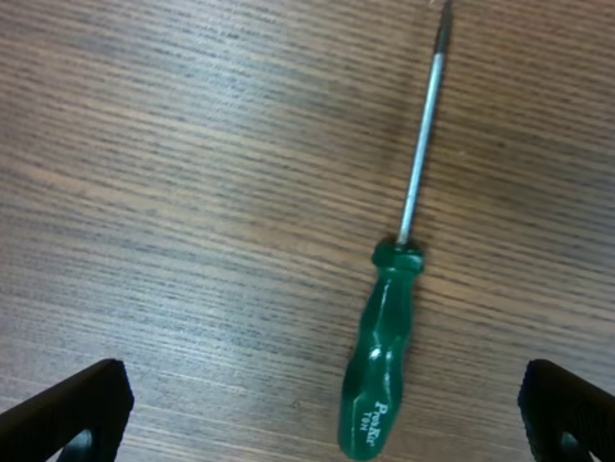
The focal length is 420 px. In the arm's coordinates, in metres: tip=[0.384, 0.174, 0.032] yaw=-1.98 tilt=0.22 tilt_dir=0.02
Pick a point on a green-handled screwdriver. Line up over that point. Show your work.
Green-handled screwdriver: pixel (372, 385)
Going straight down, the gripper lands at: (339, 299)
Offset right in the image ≈ 0.012 m
Offset up in the image ≈ -0.019 m
Image right, in the arm's axes = (cos(yaw), sin(yaw)) = (cos(-1.98), sin(-1.98)) = (-0.398, -0.917)
Image up, in the arm's axes = (-sin(yaw), cos(yaw)) = (0.917, -0.398)
Move = offset right × image right + offset up × image up = 0.012 × (-0.398, -0.917) + (-0.019) × (0.917, -0.398) = (-0.022, -0.003) m
New position = tip + move = (0.384, 0.174) + (-0.022, -0.003) = (0.362, 0.171) m
Distance to move = √((-0.022)² + (-0.003)²) = 0.022 m
Lined up already (within 0.02 m)? 0.022 ≥ 0.02, so no
